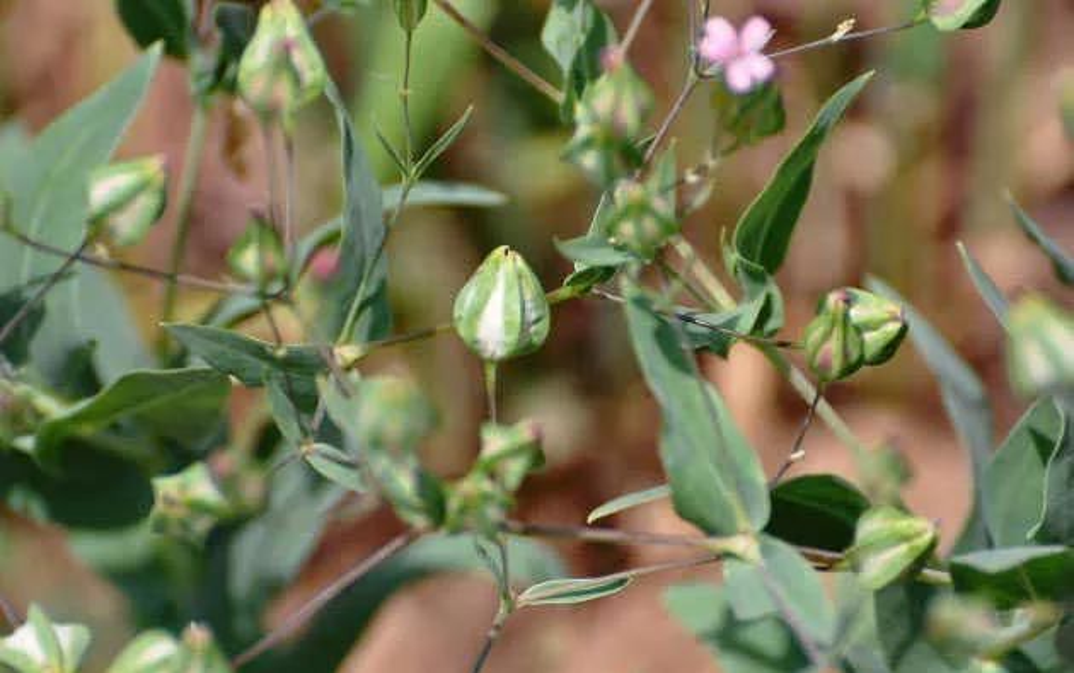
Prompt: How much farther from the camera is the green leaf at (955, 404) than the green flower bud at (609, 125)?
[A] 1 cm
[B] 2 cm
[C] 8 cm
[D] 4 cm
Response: [C]

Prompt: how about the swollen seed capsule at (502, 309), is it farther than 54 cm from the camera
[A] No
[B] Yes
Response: [A]

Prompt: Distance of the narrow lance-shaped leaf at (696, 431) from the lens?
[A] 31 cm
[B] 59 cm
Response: [A]

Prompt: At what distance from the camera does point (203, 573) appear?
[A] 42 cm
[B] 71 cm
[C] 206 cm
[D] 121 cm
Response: [A]

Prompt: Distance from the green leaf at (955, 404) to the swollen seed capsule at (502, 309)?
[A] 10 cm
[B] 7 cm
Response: [A]

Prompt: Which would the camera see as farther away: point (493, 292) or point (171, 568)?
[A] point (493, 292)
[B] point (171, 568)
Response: [B]

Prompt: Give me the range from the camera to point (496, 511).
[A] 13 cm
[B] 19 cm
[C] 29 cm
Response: [C]

